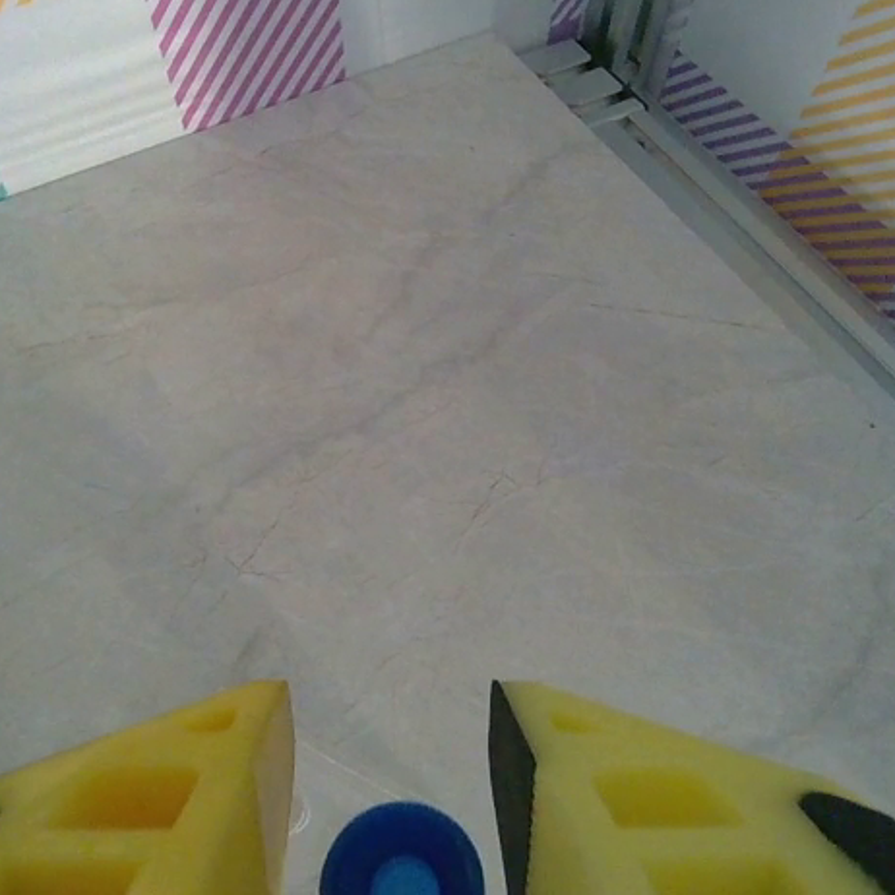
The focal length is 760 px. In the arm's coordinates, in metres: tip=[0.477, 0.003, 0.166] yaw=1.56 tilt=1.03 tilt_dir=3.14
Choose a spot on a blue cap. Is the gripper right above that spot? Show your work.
Blue cap: at (403, 847)
Going straight down, the gripper lands at: (399, 832)
Gap right in the picture ~ 0.001 m
Gap up in the picture ~ -0.015 m
Picture right, in the arm's axes = (cos(yaw), sin(yaw)) = (cos(1.56), sin(1.56)) = (0.011, 1.000)
Picture up, in the arm's axes = (-sin(yaw), cos(yaw)) = (-1.000, 0.011)
Move = gap right * picture right + gap up * picture up = 0.001 * (0.011, 1.000) + (-0.015) * (-1.000, 0.011) = (0.015, 0.001) m
New position = tip + move = (0.477, 0.003) + (0.015, 0.001) = (0.492, 0.004) m
Distance to move = sqrt(0.015**2 + 0.001**2) = 0.015 m
Lined up (within 0.02 m)? 0.015 < 0.02, so yes
